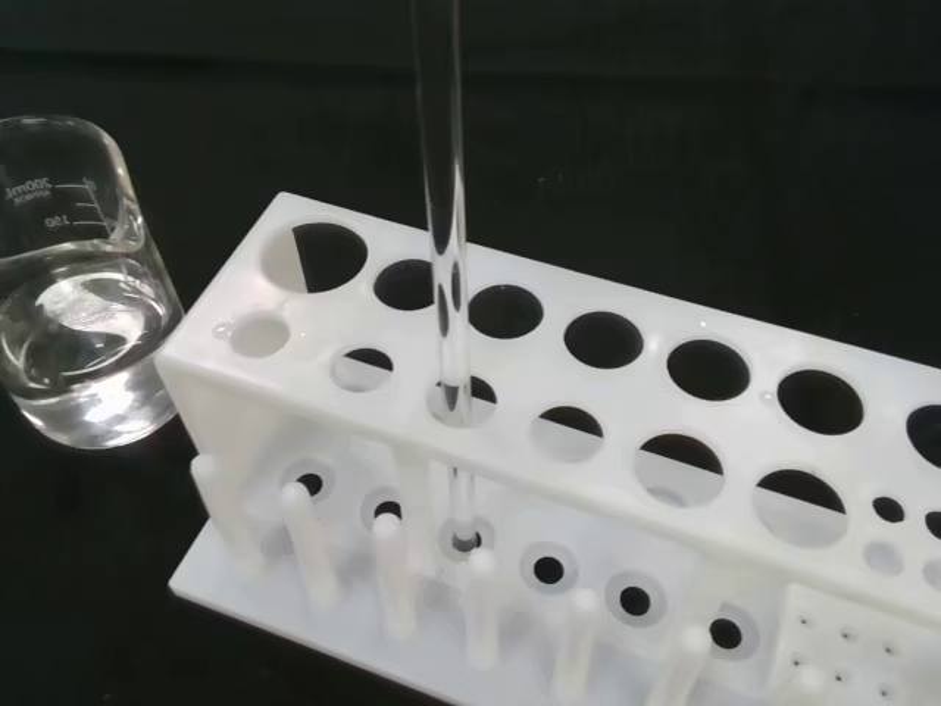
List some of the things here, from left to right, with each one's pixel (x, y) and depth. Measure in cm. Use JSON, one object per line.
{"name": "glass beaker", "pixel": [88, 299], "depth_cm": 27.7}
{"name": "white test tube rack", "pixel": [649, 499], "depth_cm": 21.1}

